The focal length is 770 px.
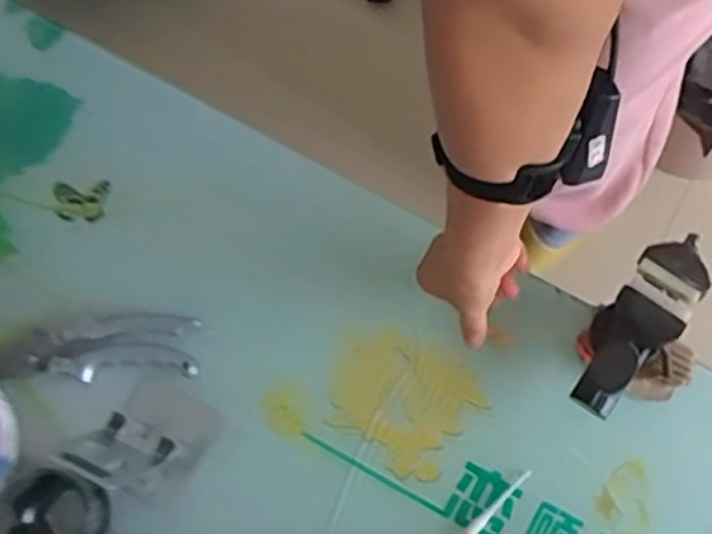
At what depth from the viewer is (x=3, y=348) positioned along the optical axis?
71.1 centimetres

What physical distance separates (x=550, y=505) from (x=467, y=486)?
0.236 feet

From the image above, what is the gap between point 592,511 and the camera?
0.624 metres

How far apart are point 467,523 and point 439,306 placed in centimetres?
18.8

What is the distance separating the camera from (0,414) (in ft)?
2.162

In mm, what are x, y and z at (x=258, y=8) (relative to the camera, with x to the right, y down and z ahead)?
(-150, -417, 1292)

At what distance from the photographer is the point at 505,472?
2.104 feet

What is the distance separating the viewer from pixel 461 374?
670mm

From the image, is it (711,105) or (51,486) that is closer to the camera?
(51,486)

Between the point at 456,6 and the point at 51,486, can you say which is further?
the point at 51,486

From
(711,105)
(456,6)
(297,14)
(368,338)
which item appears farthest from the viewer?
(297,14)

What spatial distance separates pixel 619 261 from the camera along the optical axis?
3.730ft

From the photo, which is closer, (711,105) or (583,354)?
(583,354)

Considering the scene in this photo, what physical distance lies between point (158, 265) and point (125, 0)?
69.0 cm

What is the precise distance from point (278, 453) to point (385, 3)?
2.691 feet

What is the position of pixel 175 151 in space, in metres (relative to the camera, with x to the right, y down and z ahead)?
(-0.164, -0.108, 0.763)

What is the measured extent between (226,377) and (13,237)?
23.3cm

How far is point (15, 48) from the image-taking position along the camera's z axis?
79.9 centimetres

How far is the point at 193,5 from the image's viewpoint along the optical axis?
1.280 meters

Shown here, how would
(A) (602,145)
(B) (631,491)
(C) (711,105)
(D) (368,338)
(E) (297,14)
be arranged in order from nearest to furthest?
(A) (602,145) < (B) (631,491) < (D) (368,338) < (C) (711,105) < (E) (297,14)

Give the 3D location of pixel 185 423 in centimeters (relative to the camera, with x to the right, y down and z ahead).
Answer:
(-14.2, 13.5, 69.3)

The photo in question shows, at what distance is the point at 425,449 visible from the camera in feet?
2.168

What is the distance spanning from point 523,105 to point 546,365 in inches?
13.49
